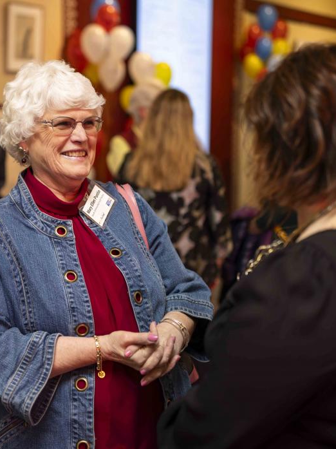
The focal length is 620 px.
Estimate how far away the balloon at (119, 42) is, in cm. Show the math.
Edge pixels: (121, 25), (121, 59)
True span ≈ 27.3 cm
Apparent span = 59 - 25 = 34 px
Distance from the camera = focal length × true span / apparent span = 620 × 27.3 / 34 = 497.8 cm
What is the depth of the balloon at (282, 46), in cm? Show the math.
Edge pixels: (272, 46), (291, 46)
True span ≈ 22.7 cm
Apparent span = 291 - 272 = 19 px
Distance from the camera = focal length × true span / apparent span = 620 × 22.7 / 19 = 740.7 cm
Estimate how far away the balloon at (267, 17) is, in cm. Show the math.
Edge pixels: (267, 4), (267, 32)
True span ≈ 32.9 cm
Apparent span = 32 - 4 = 28 px
Distance from the camera = focal length × true span / apparent span = 620 × 32.9 / 28 = 728.5 cm
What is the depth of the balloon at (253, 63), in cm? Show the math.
Edge pixels: (244, 56), (261, 73)
True span ≈ 27.1 cm
Apparent span = √((261 - 244)² + (73 - 56)²) = 24 px
Distance from the camera = focal length × true span / apparent span = 620 × 27.1 / 24 = 700.1 cm
